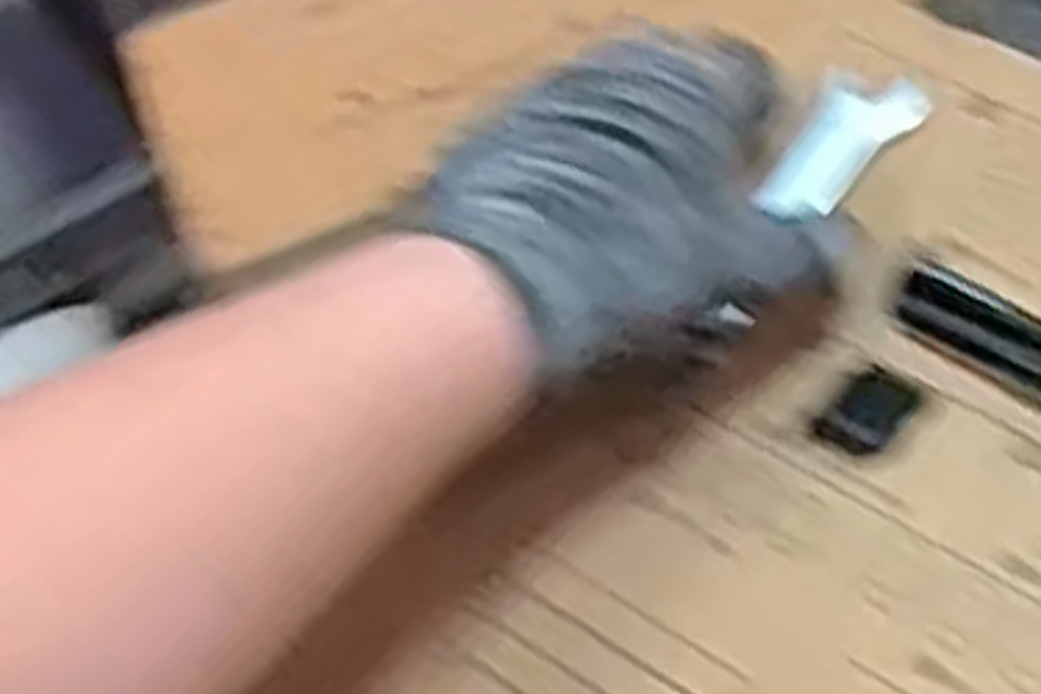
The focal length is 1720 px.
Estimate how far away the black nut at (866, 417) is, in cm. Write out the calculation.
Edge pixels: (900, 375), (835, 451)
Actual span ≈ 2.6 cm
Span in the image = √((900 − 835)² + (451 − 375)²) = 100 px
Depth = focal length × actual span / span in the image = 1720 × 2.6 / 100 = 44.7 cm
